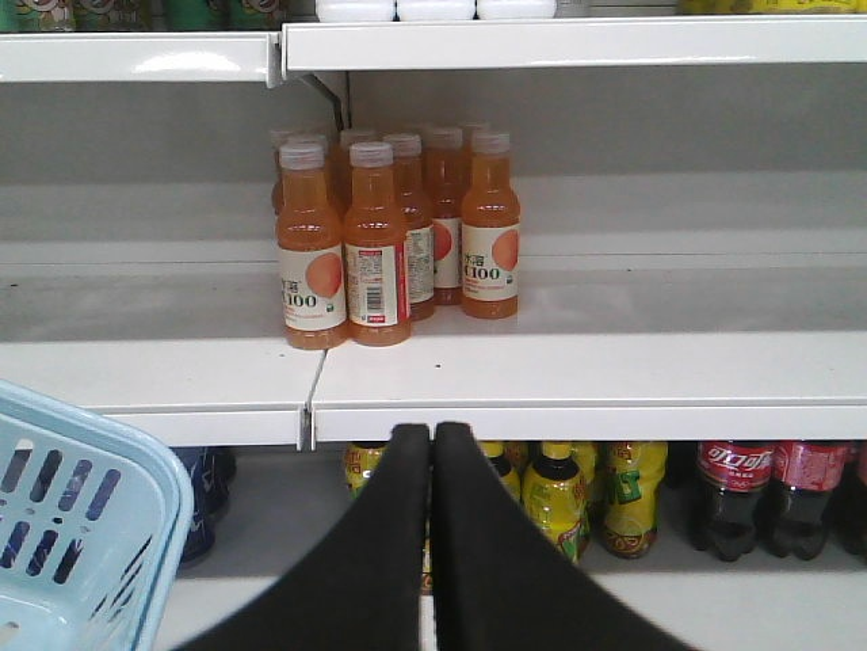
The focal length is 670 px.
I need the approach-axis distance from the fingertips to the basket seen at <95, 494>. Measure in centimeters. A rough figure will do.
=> roughly 23 centimeters
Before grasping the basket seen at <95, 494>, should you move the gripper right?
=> nope
